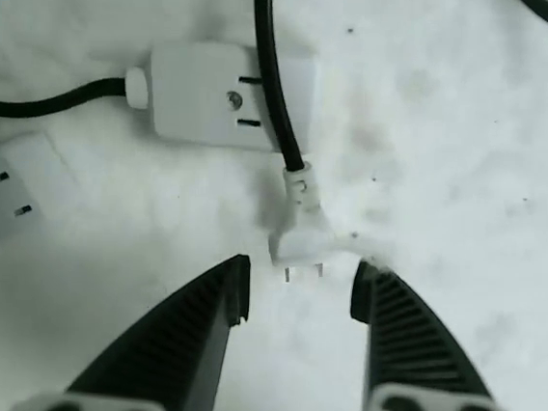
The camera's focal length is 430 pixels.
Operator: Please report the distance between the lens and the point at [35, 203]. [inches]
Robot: ~5.4 inches
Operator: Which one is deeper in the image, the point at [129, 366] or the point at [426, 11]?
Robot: the point at [426, 11]
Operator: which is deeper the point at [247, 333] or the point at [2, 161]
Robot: the point at [247, 333]
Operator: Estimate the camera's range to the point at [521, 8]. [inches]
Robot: ~5.0 inches
